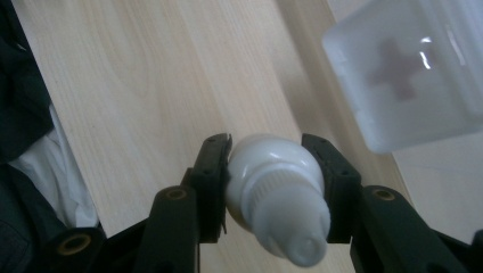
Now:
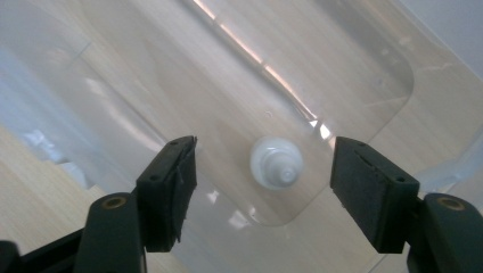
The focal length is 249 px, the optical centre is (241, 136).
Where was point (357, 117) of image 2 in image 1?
out of view
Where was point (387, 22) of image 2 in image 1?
out of view
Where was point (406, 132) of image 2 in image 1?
out of view
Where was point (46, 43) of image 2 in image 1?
out of view
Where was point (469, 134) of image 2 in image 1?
out of view
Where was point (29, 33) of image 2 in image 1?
out of view
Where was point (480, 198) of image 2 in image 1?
out of view
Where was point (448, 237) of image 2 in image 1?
on the gripper
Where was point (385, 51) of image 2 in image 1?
out of view
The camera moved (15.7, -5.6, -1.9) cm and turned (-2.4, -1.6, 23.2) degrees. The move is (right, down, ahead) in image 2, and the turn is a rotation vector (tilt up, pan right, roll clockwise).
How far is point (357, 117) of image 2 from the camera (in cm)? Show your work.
In image 1: out of view, so can't triangulate
Estimated depth ≈ 19.5 cm
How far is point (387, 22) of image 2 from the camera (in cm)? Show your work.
In image 1: out of view, so can't triangulate
Estimated depth ≈ 19.2 cm
